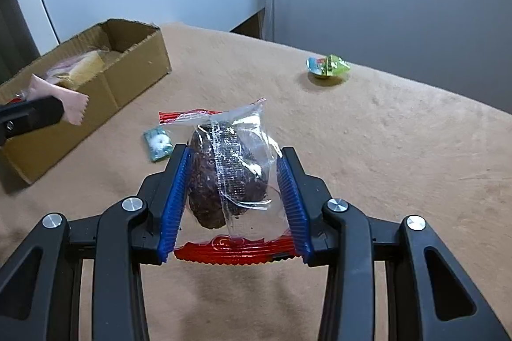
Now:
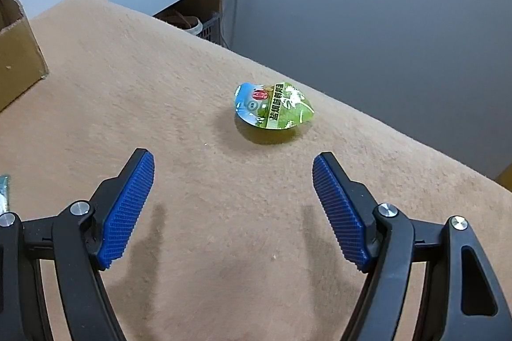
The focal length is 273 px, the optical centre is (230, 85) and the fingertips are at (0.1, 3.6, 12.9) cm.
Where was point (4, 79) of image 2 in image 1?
[146, 70]
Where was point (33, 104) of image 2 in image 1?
[166, 87]
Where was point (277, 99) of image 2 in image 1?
[330, 63]
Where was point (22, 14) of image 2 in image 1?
[155, 28]
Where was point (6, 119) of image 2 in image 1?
[144, 99]
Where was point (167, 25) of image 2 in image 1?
[245, 37]
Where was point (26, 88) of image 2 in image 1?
[157, 80]
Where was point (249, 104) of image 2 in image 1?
[316, 66]
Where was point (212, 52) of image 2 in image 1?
[282, 48]
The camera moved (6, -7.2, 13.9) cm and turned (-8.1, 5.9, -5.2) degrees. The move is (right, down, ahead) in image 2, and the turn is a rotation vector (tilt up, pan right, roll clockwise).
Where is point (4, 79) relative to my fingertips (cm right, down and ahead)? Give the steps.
Same point in image 1: (146, 70)
Lens distortion: too large to triangulate
Depth ≈ 18.0 cm
Right of the camera ≈ -20.0 cm
Down from the camera ≈ -0.6 cm
From the fingertips = (right, down, depth) - fingertips = (-20.0, -0.6, 18.0) - (0.1, 3.6, 12.9) = (-20.1, -4.2, 5.1) cm
Between the fingers? no
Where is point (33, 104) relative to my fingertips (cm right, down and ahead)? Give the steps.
Same point in image 1: (166, 87)
Lens distortion: too large to triangulate
Depth ≈ 19.5 cm
Right of the camera ≈ -17.4 cm
Down from the camera ≈ 1.7 cm
From the fingertips = (right, down, depth) - fingertips = (-17.4, 1.7, 19.5) - (0.1, 3.6, 12.9) = (-17.5, -1.9, 6.6) cm
Between the fingers? no
